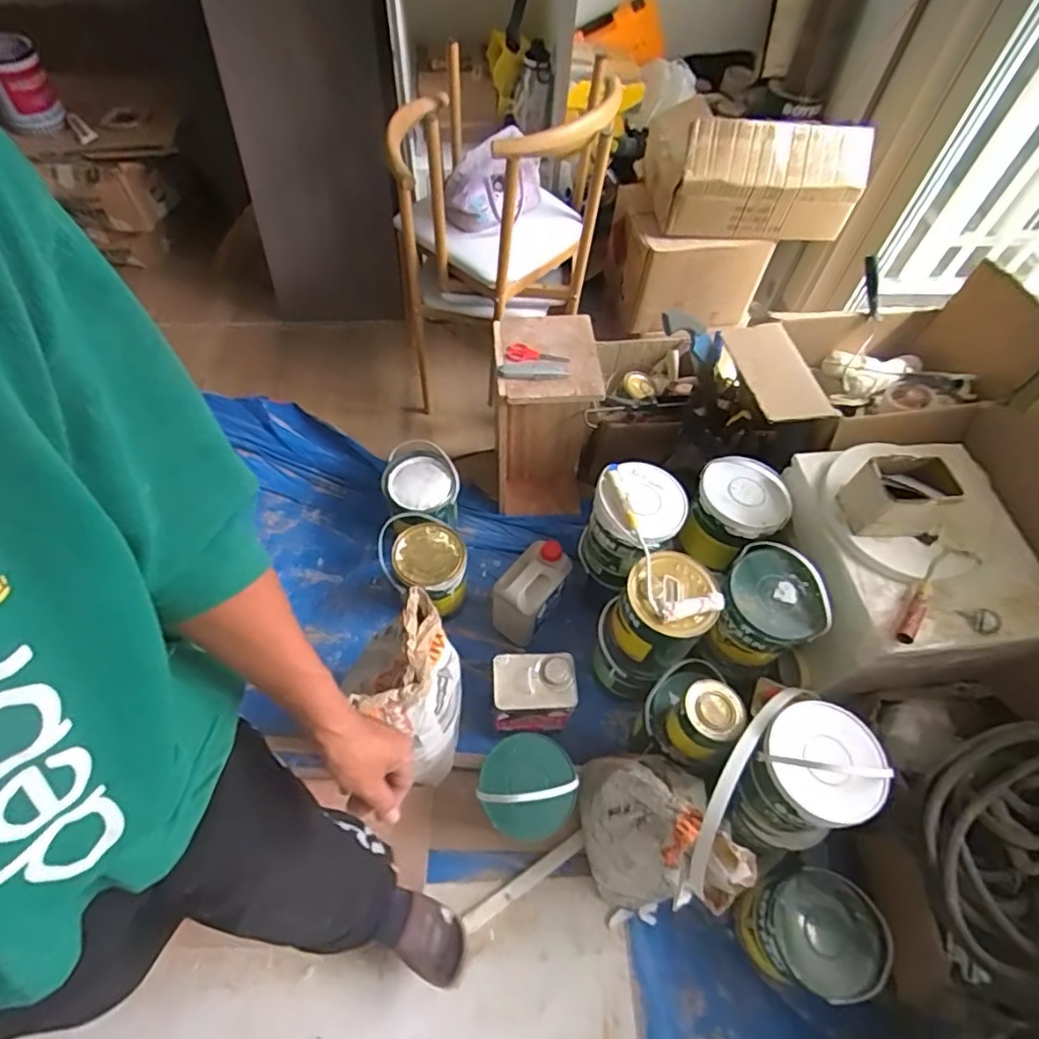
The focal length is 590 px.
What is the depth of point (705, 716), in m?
1.045
